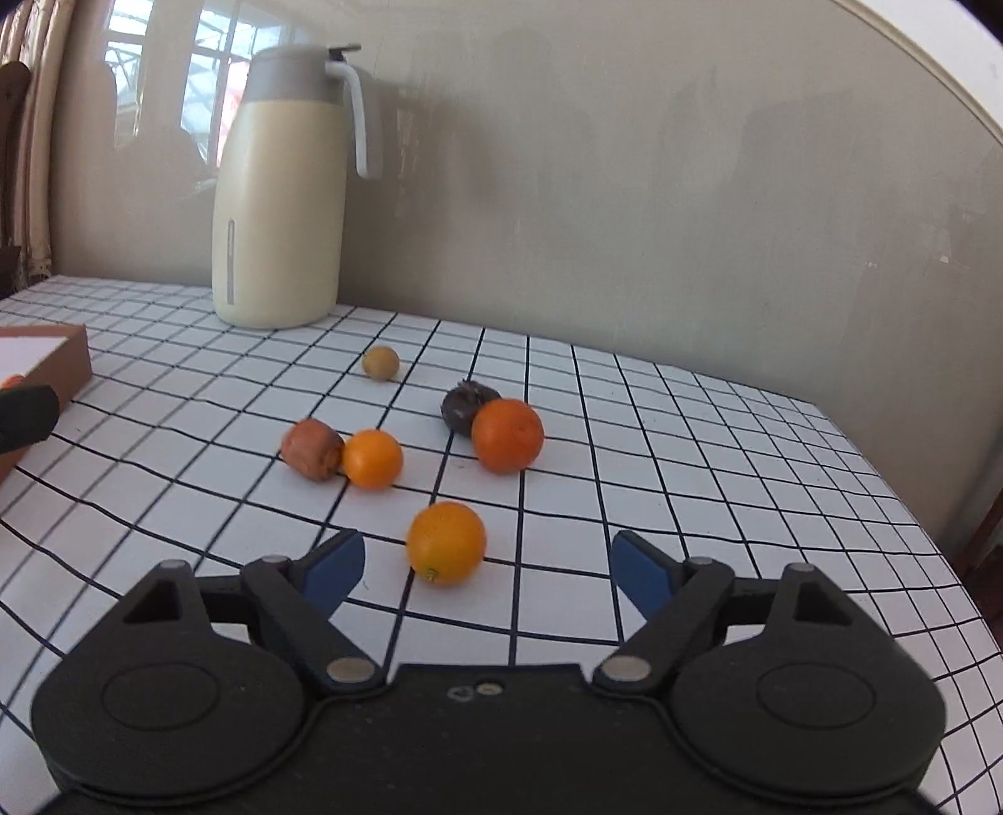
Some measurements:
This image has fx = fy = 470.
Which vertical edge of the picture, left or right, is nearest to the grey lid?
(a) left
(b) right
(a)

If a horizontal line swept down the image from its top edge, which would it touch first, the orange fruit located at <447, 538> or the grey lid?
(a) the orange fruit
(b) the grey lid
(b)

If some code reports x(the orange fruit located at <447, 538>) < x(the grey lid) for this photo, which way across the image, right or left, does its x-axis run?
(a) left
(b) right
(a)

